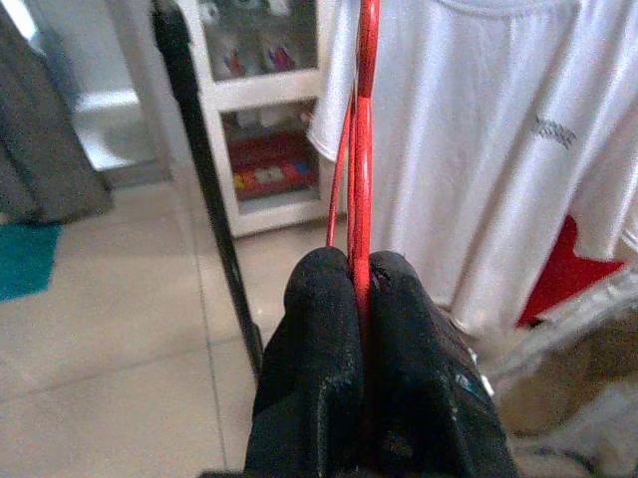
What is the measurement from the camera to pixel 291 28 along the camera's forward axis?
0.91m

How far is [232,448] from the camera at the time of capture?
2.602ft

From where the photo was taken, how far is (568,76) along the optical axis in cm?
42.2

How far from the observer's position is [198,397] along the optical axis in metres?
0.86

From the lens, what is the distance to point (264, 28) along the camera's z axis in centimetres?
89.9

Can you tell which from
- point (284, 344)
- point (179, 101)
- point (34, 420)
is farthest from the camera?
point (34, 420)

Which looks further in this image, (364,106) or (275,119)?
(275,119)

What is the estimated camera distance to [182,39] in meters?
0.35

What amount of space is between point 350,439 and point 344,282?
0.087 ft

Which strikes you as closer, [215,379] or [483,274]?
[483,274]

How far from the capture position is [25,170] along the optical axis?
1.03 m

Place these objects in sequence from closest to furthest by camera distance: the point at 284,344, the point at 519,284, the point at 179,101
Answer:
the point at 284,344 → the point at 179,101 → the point at 519,284

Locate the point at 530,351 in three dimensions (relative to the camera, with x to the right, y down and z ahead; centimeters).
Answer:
(20.3, 10.5, 39.3)

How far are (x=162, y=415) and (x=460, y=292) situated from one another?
2.095 feet

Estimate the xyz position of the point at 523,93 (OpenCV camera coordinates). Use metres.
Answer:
(0.227, -0.169, 0.453)

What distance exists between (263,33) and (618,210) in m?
0.78

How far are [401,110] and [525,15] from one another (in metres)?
0.17

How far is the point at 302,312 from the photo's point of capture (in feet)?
0.24

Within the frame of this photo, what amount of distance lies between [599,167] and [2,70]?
114.0 centimetres

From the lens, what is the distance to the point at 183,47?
35.7cm

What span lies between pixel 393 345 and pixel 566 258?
23.36 inches

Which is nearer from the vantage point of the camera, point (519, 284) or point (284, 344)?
point (284, 344)

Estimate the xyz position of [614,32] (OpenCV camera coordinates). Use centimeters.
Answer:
(28.0, -20.2, 38.5)
